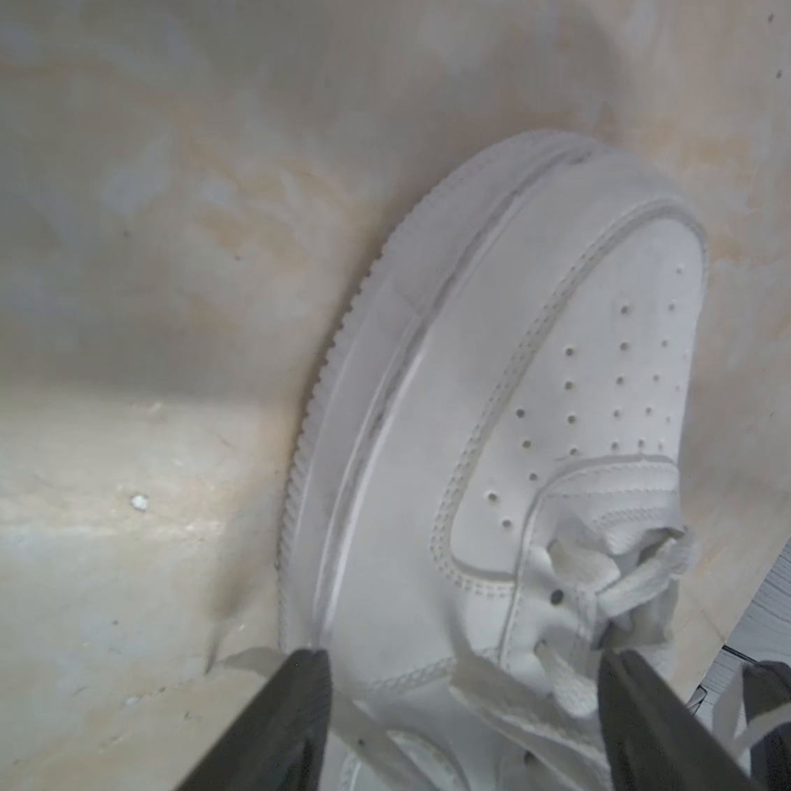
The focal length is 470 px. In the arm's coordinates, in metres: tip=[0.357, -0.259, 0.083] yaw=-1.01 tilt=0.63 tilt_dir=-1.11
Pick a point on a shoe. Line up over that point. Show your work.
Shoe: pixel (484, 551)
Spot straight below the gripper: (413, 607)
Offset right in the picture ≈ 0.017 m
Offset up in the picture ≈ 0.010 m
Picture right, in the arm's axes = (cos(yaw), sin(yaw)) = (cos(-1.01), sin(-1.01)) = (0.532, -0.847)
Picture up, in the arm's axes = (-sin(yaw), cos(yaw)) = (0.847, 0.532)
Move = offset right × picture right + offset up × picture up = 0.017 × (0.532, -0.847) + 0.010 × (0.847, 0.532) = (0.018, -0.009) m
Goal = tip + move = (0.357, -0.259) + (0.018, -0.009) = (0.375, -0.268) m
Distance to move = √(0.018² + (-0.009)²) = 0.02012 m
Lined up to begin with (within 0.02 m)? 0.02012 ≥ 0.02, so no
